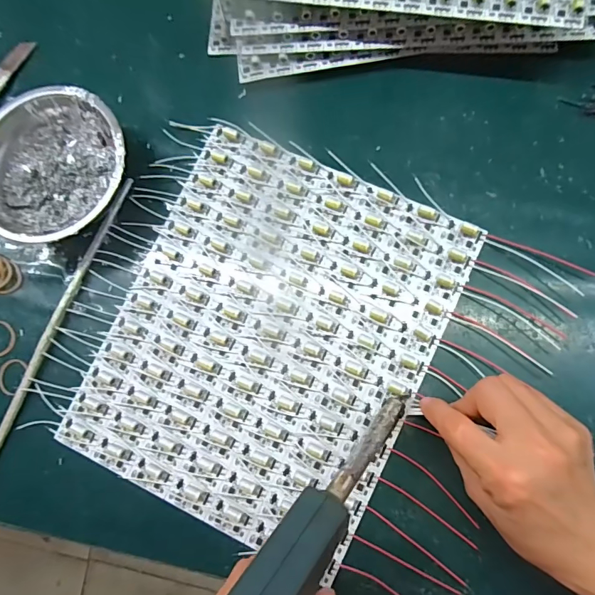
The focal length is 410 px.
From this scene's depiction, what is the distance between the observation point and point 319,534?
188 mm

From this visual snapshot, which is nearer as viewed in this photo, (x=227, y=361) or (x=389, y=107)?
(x=227, y=361)

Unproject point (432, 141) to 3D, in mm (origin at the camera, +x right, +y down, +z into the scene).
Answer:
(110, -125, 345)

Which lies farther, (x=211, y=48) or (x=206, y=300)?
(x=211, y=48)

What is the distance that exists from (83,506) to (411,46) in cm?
44.8

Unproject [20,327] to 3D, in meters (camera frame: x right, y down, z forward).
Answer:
(-0.234, 0.028, 0.368)

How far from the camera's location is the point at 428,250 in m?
0.321

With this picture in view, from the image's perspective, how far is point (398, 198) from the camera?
1.094 feet

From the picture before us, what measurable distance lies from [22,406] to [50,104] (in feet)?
0.809

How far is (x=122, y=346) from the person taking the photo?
341mm

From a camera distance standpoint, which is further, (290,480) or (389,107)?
(389,107)

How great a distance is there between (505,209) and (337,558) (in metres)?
0.292

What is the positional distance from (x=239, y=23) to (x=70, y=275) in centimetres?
24.6

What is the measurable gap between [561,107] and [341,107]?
6.90 inches

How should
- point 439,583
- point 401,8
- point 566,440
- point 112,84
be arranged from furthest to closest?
1. point 112,84
2. point 401,8
3. point 439,583
4. point 566,440

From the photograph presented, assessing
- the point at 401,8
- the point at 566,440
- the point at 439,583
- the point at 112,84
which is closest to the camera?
the point at 566,440

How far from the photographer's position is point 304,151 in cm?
35.4

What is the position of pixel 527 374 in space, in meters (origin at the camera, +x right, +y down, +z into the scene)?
(0.168, 0.056, 0.288)

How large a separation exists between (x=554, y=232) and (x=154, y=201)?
32.3cm

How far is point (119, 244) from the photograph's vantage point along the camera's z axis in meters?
0.365

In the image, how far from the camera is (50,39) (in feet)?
1.406

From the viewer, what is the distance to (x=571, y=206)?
31.3 centimetres

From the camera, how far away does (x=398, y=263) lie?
0.321 m
